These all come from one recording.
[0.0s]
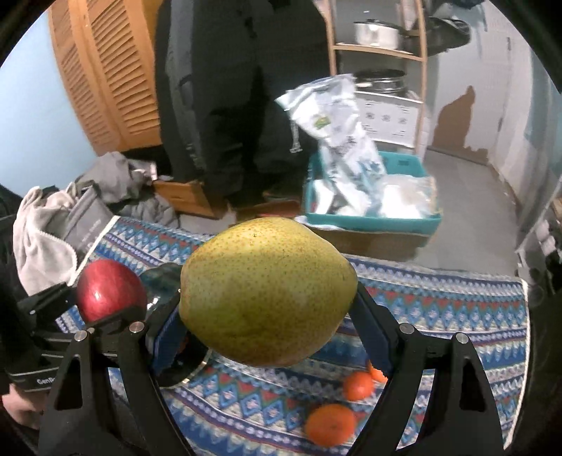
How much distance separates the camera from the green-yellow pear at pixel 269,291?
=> 78 millimetres
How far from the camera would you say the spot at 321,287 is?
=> 84 millimetres
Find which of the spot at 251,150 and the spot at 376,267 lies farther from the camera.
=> The spot at 251,150
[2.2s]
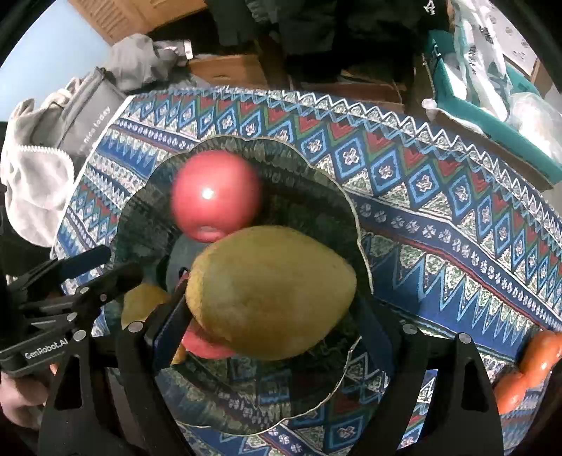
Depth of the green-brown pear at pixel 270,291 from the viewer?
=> 91 millimetres
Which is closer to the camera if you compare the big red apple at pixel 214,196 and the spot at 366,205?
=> The big red apple at pixel 214,196
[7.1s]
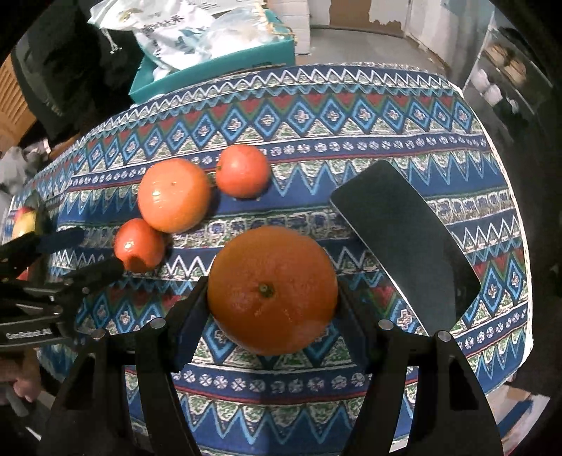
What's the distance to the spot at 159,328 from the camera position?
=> 69 millimetres
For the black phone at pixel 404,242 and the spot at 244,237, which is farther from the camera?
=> The black phone at pixel 404,242
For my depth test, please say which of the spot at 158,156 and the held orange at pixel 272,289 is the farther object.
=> The spot at 158,156
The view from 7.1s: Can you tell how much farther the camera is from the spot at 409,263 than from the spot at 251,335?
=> 63 millimetres
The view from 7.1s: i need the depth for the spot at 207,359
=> 144 millimetres
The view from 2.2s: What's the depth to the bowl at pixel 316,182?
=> 140 millimetres
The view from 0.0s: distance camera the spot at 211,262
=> 84 millimetres
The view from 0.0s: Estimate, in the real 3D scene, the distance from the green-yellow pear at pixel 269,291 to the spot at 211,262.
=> 26 millimetres
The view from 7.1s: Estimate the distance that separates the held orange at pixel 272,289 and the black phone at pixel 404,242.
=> 128 millimetres
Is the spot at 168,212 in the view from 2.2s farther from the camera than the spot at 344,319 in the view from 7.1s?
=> Yes
